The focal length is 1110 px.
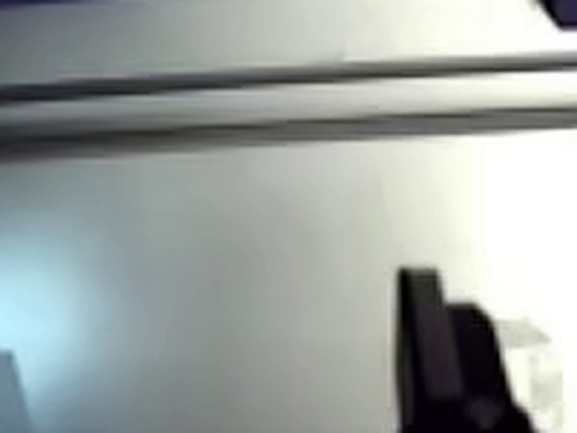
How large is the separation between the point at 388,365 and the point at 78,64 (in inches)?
8.92

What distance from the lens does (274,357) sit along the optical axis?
0.58 m

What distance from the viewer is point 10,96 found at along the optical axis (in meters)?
0.53

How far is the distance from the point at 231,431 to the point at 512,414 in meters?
0.50

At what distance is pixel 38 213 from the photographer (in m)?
0.55

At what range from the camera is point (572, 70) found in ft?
1.71

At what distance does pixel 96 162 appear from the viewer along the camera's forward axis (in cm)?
53.3

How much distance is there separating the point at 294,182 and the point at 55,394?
18.5 centimetres

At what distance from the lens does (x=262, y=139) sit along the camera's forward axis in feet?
1.75

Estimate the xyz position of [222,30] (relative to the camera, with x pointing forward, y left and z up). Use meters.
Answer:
(0.514, 0.031, 0.088)

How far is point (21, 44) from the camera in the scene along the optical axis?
518 mm

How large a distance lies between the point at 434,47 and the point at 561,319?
164 mm

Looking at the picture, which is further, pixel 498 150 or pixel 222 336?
pixel 222 336

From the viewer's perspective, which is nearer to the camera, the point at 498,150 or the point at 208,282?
the point at 498,150

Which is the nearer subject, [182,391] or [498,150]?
[498,150]

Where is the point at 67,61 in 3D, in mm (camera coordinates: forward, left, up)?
(522, 107, 74)

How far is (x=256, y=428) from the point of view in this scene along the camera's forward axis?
60.9cm

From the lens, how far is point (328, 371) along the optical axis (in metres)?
0.59

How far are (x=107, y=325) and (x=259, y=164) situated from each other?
0.405 feet

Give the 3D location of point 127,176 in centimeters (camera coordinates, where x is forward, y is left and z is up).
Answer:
(53.7, 7.9, 1.9)

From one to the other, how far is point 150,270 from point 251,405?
0.10 m
